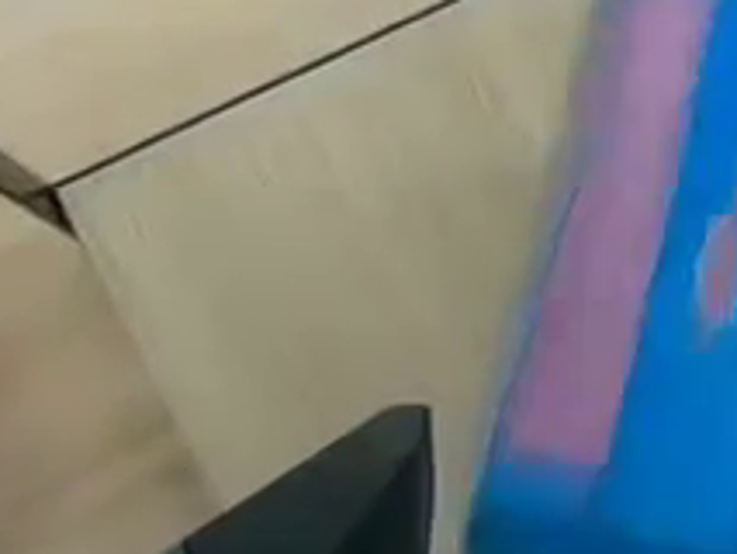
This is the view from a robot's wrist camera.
Question: Which lies at the greater depth: the spot at pixel (624, 219) or the spot at pixel (243, 285)?
Answer: spot at pixel (243, 285)

Question: Which is nearer to the camera, would you say: the spot at pixel (662, 254) or the spot at pixel (108, 77)?
Answer: spot at pixel (662, 254)

Question: Check whether the spot at pixel (223, 534) lies at a greater depth than the spot at pixel (676, 320). (Y/N)
Answer: N

Question: Guess how far the spot at pixel (382, 545) is from the lens. Report lengths in inches.
Answer: 3.4

Question: The spot at pixel (662, 254) from the spot at pixel (382, 545), distance? Report lengths in inches.
Answer: 1.6

